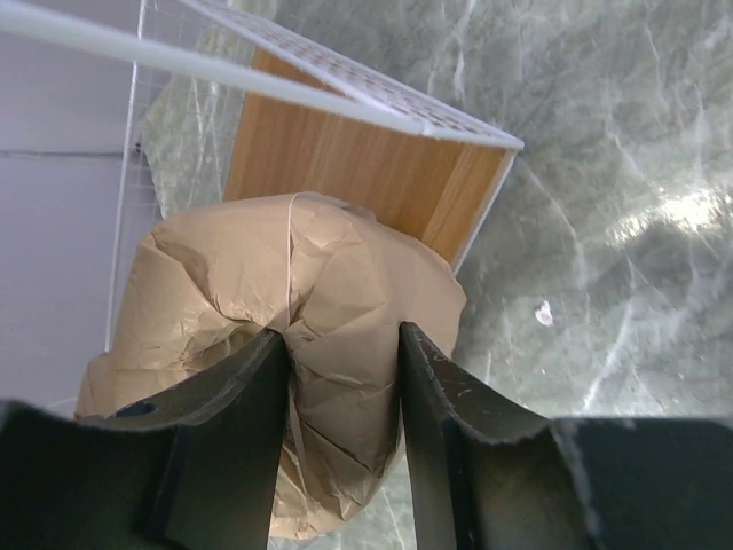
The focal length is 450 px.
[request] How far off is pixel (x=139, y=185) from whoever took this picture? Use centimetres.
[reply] It's 45 centimetres away.
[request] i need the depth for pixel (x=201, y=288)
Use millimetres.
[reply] Depth: 132 millimetres.
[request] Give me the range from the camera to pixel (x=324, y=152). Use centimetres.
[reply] 26 centimetres.
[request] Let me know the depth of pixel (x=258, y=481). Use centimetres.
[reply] Pixel (x=258, y=481) sits about 10 centimetres away.
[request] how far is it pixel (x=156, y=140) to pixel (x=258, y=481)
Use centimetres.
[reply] Roughly 40 centimetres in a straight line.
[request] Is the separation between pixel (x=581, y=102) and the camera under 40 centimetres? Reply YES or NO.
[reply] YES
